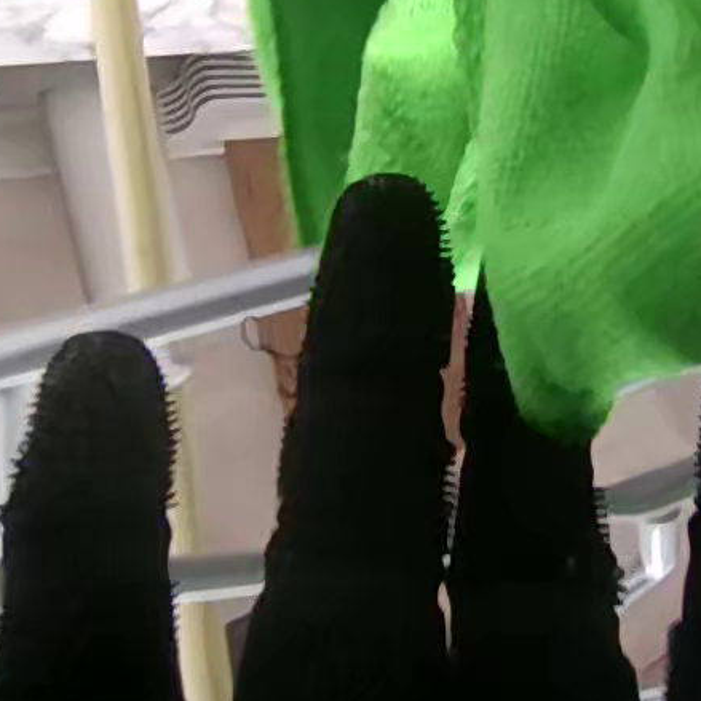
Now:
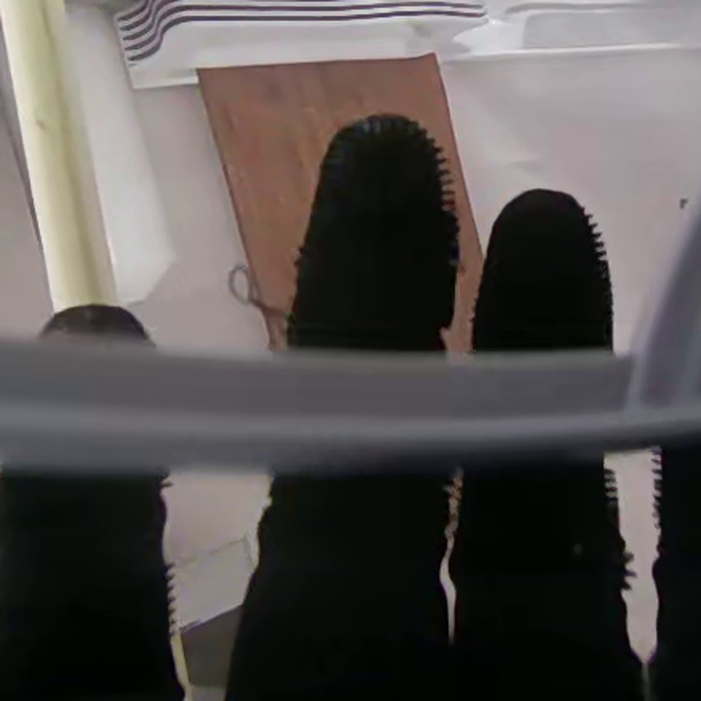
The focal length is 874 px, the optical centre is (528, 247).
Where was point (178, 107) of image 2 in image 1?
[206, 175]
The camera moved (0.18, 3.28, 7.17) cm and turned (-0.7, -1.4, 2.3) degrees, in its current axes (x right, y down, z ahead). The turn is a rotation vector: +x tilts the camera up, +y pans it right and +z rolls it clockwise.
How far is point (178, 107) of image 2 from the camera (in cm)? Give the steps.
Same point in image 1: (206, 175)
Lens distortion: small
With the camera's turn undone = (206, 175) rotated by (0.7, 1.4, -2.3) degrees = (227, 177)
Parallax in y = 177 - 107 = 70 px
Pixels from centre = 177 - 247 = -70 px
Depth = (focal length · move down - pixels from centre · move ahead) / parallax = (874 · 3.28 - (-70) · 7.17) / 70 = (2866.72 - (-501.9)) / 70 = 3368.62 / 70 = 48.1 cm
